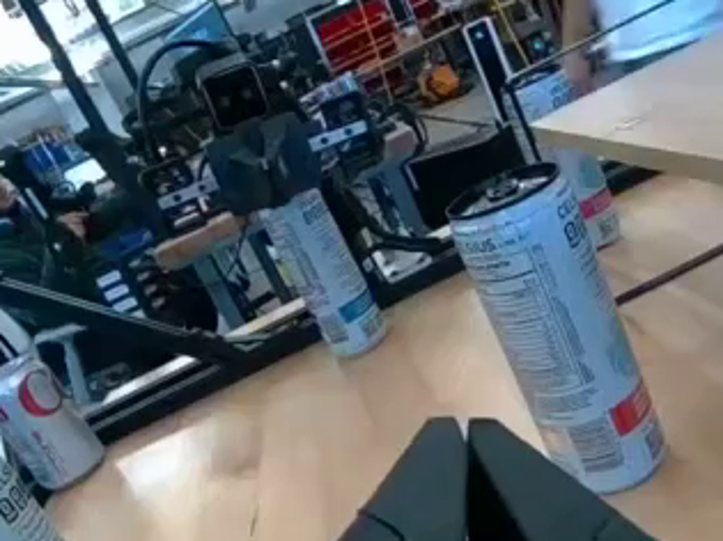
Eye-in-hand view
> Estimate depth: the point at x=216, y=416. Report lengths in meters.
It's about 0.677 meters away.
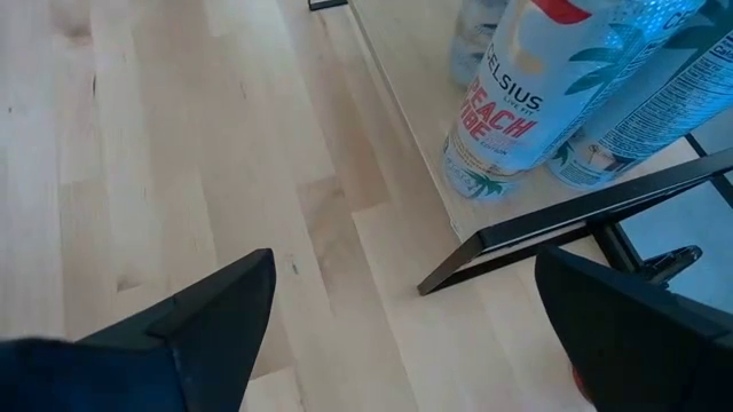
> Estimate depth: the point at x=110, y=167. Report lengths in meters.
It's about 0.400 meters away.
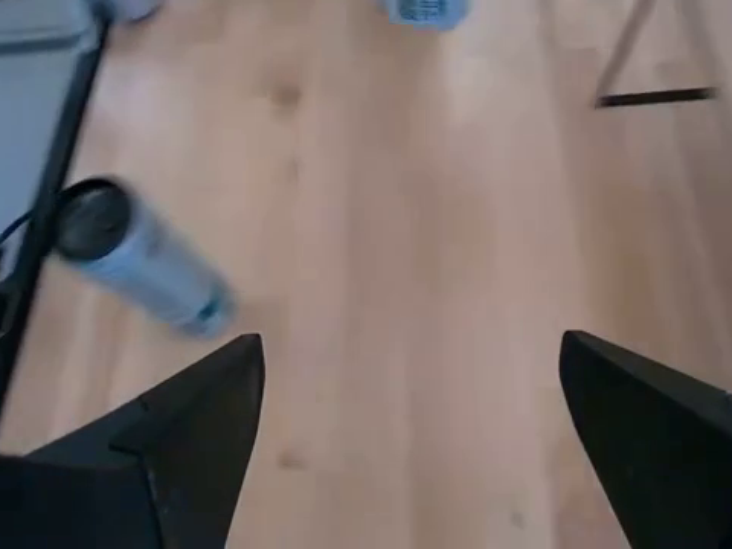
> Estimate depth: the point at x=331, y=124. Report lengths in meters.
It's about 0.474 meters away.
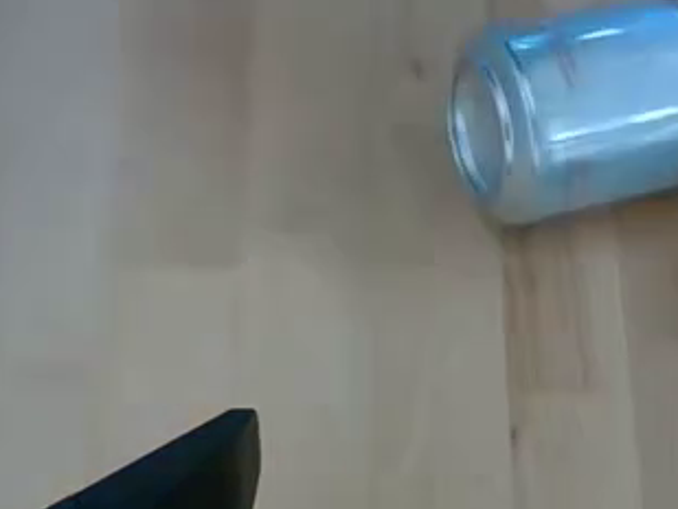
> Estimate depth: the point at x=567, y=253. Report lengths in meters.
It's about 0.259 meters away.
